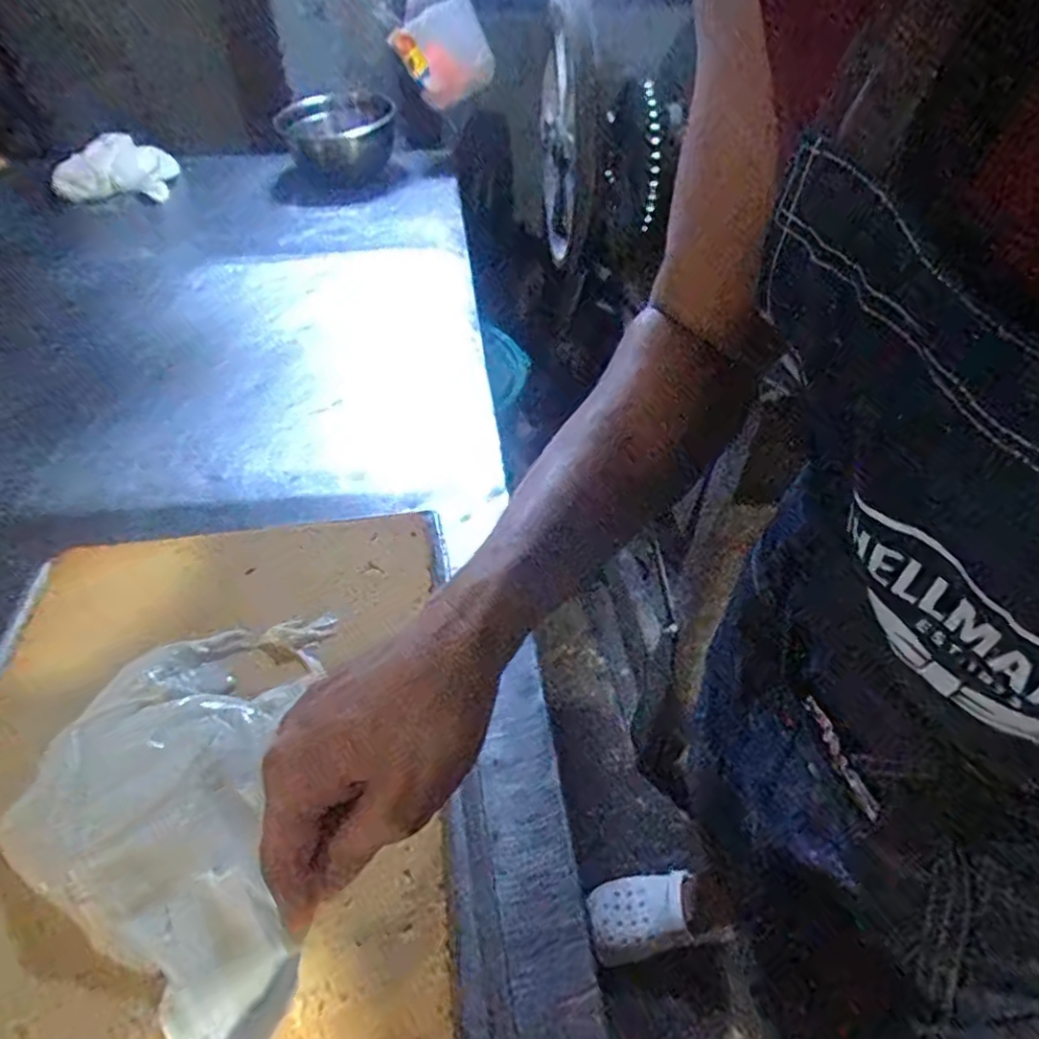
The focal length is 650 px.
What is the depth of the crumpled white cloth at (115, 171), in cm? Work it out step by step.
Opposite edges: (52, 171), (181, 171)
Actual span ≈ 21.3 cm
Span in the image = 181 - 52 = 129 px
Distance = focal length × actual span / span in the image = 650 × 21.3 / 129 = 107.3 cm
